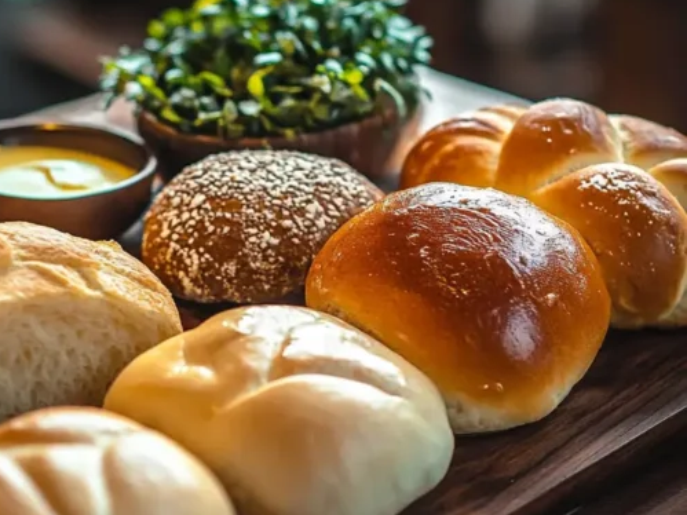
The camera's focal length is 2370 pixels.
What depth would a depth sensor at the camera report for the bread roll @ (295, 420)?
A. 280 mm
B. 1110 mm
C. 443 mm
D. 701 mm
Answer:
D
How long is the wooden bowl @ (333, 143) please?
A. 104 mm
B. 56 mm
Answer:
A
Estimate how far from the lens the melted butter in bowl @ (41, 172) is.
A. 5968 mm
B. 1681 mm
C. 3168 mm
D. 892 mm
Answer:
D
